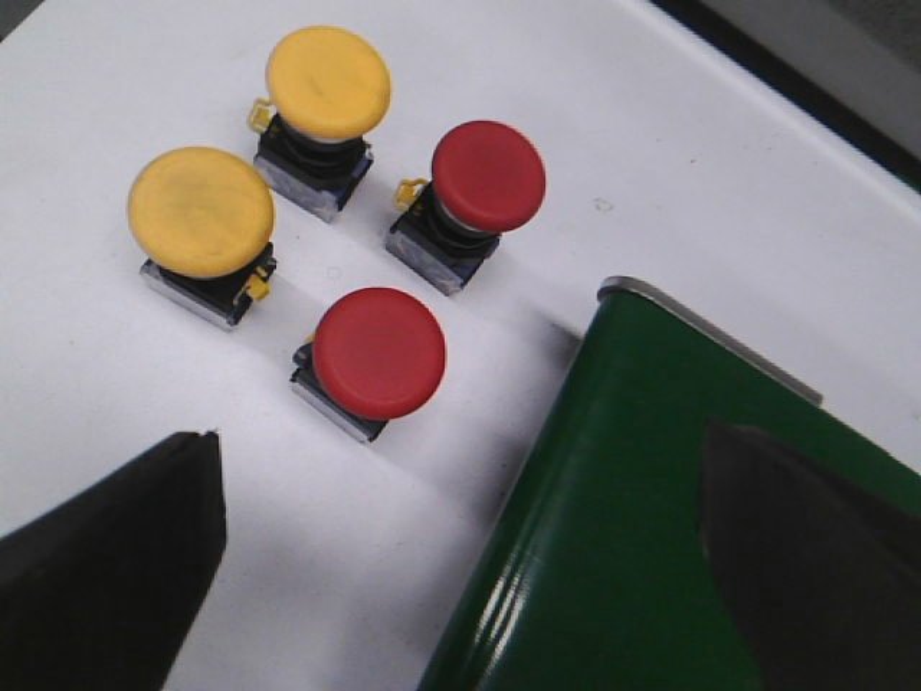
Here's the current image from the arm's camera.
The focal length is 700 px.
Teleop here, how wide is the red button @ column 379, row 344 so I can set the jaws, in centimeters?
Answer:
Probably around 3.7 cm.
